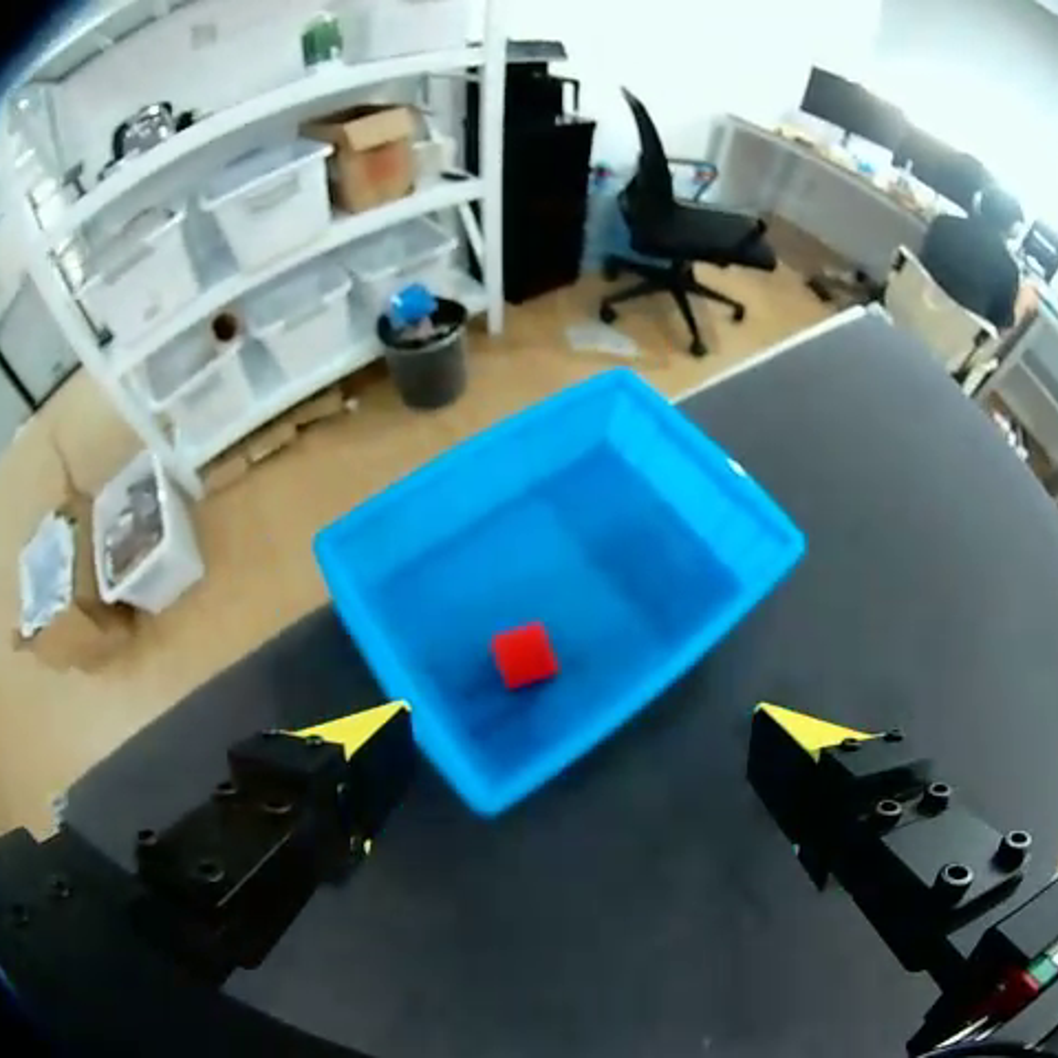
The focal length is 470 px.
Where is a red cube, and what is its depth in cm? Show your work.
Position in the image: (523, 653)
Opposite edges: (515, 629), (533, 683)
Apparent span = sqrt((533 - 515)^2 + (683 - 629)^2) = 57 px
Physical span ≈ 3.1 cm
Distance from the camera = focal length * physical span / apparent span = 470 * 3.1 / 57 = 25.6 cm
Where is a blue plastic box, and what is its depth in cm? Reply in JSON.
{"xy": [721, 503], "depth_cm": 28.5}
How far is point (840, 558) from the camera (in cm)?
33.3
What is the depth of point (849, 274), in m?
2.038
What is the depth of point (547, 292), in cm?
158.8
